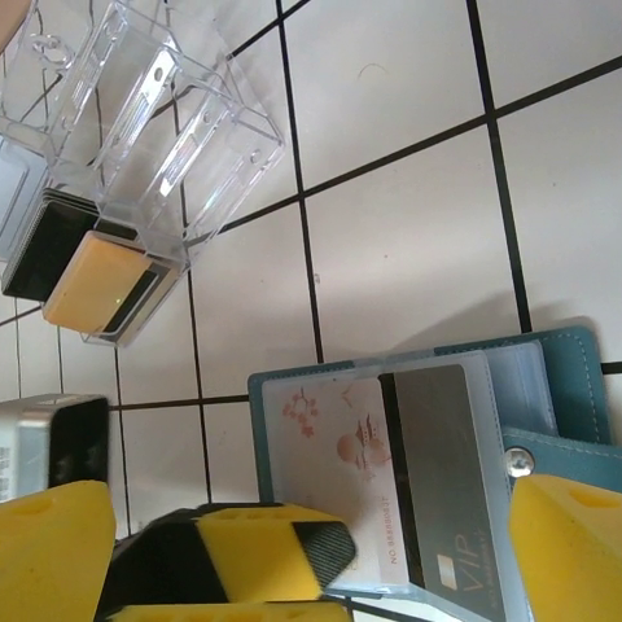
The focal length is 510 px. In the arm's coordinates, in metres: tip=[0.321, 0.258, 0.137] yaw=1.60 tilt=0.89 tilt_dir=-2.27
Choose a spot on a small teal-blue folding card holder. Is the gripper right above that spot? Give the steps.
Small teal-blue folding card holder: pixel (559, 389)
Spot straight below the gripper: (530, 432)
Gap right in the picture ≈ 0.007 m
Gap up in the picture ≈ 0.014 m
Picture right, in the arm's axes = (cos(yaw), sin(yaw)) = (cos(1.60), sin(1.60)) = (-0.029, 1.000)
Picture up, in the arm's axes = (-sin(yaw), cos(yaw)) = (-1.000, -0.029)
Move = gap right · picture right + gap up · picture up = 0.007 · (-0.029, 1.000) + 0.014 · (-1.000, -0.029) = (-0.014, 0.007) m
Target = tip + move = (0.321, 0.258) + (-0.014, 0.007) = (0.307, 0.265) m
Length of the move = √((-0.014)² + 0.007²) = 0.016 m
Lined up (within 0.02 m)? 0.016 < 0.02, so yes
